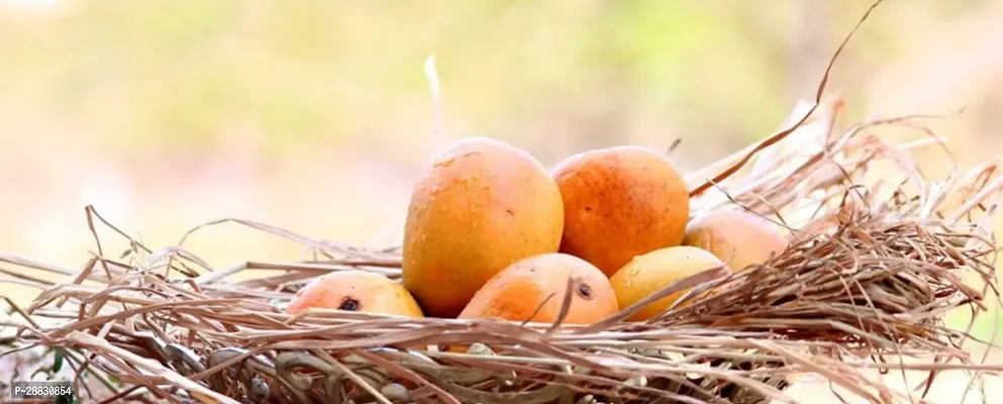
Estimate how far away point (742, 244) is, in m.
1.742
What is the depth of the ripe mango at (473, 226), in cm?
170.8
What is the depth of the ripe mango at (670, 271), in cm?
168.0
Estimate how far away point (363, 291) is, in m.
1.697
